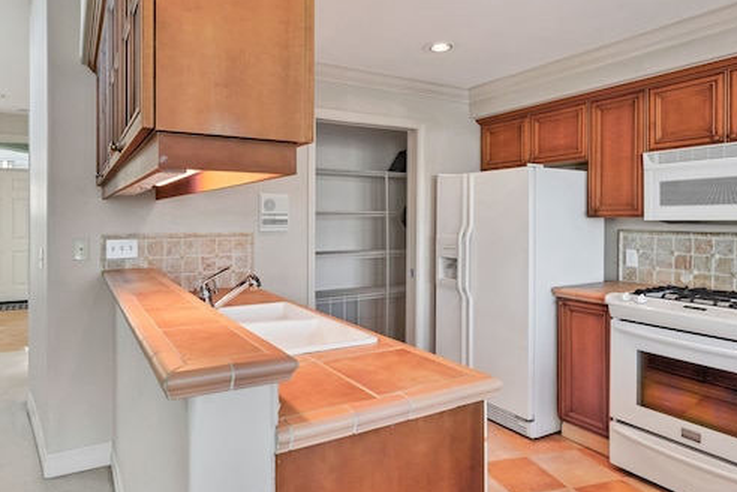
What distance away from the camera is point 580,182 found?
342 centimetres

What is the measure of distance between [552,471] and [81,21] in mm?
3209

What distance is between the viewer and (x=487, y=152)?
4195mm

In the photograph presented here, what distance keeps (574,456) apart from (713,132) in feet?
6.32

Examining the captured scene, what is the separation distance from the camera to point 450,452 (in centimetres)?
128

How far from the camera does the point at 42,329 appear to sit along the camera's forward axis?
98.6 inches

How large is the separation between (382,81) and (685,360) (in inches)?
98.9

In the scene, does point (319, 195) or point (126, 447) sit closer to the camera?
point (126, 447)

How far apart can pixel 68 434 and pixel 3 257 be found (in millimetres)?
5280

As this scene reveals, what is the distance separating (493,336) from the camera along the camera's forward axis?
3.46m

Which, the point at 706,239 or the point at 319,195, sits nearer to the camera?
the point at 706,239

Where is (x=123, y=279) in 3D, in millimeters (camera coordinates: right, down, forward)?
(-1081, 147, 2148)

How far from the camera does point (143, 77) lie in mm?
879

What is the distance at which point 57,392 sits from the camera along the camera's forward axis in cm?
240

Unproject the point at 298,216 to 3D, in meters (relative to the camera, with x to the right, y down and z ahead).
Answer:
(-0.46, -0.20, 3.29)

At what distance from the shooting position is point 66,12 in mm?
2297

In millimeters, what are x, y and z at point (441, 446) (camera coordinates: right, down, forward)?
(169, 476, 1261)

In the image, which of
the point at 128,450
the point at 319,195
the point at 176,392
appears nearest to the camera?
the point at 176,392

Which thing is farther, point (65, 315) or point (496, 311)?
point (496, 311)

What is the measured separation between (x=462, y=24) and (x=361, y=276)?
266 cm

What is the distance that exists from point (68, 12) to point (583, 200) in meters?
3.20

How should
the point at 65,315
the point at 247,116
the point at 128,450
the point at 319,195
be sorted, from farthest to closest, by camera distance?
the point at 319,195 → the point at 65,315 → the point at 128,450 → the point at 247,116

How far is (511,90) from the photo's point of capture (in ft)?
12.7
